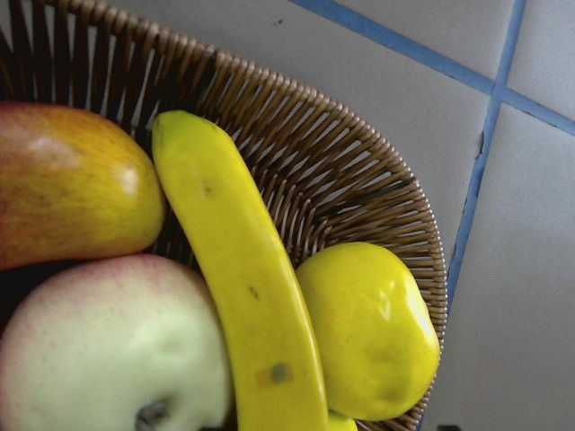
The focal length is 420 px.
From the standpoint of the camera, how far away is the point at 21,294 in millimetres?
154

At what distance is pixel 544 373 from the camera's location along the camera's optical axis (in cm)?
33.2

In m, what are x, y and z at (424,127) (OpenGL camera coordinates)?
(0.082, 0.052, -0.252)

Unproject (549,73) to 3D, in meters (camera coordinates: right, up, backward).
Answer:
(0.183, 0.099, -0.291)

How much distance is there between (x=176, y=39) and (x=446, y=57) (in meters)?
0.176

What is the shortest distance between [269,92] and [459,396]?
25.5 centimetres

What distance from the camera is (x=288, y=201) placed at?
21.0 centimetres

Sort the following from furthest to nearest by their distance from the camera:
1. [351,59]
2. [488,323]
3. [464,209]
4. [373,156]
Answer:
[488,323] → [464,209] → [351,59] → [373,156]

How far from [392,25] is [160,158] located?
16.3 cm

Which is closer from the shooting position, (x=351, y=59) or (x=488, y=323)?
(x=351, y=59)

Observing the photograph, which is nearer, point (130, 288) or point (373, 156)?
point (130, 288)

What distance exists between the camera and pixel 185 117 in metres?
0.148

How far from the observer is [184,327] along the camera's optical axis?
0.130m

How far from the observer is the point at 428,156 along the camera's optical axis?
256 mm

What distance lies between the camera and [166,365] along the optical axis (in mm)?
125

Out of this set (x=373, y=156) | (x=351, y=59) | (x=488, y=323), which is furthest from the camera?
(x=488, y=323)

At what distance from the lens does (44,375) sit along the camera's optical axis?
0.113 metres

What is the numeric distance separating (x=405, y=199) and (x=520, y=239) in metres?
0.151

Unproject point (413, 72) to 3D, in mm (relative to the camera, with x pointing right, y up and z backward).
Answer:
(73, 83, -244)

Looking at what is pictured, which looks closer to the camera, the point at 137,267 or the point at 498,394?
the point at 137,267

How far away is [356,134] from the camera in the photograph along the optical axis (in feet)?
0.602

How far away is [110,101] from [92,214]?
5.6cm
